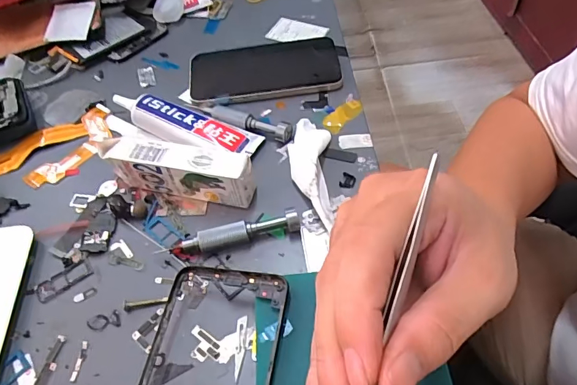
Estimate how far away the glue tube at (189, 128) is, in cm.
37.4
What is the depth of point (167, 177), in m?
0.321
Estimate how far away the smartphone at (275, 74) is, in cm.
42.2
